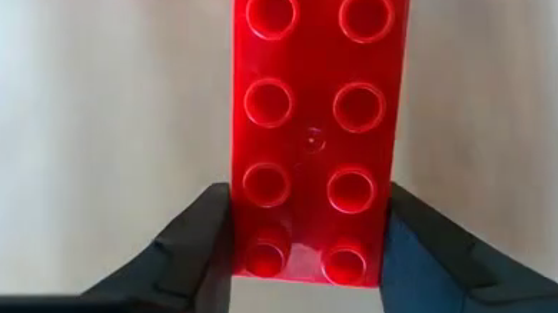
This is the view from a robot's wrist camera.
The distance separating the oblong red block at <311, 115> and the point at <542, 95> is roughly 4.0 inches.
The point at <409, 245> and the point at <391, 127> sit about 0.8 inches from each other.
The distance between the lens and the oblong red block at <311, 115> is 3.4 inches.
The image puts the point at <160, 197> at a depth of 7.1 inches.
The distance from the camera to the point at <508, 249> is 6.1 inches.
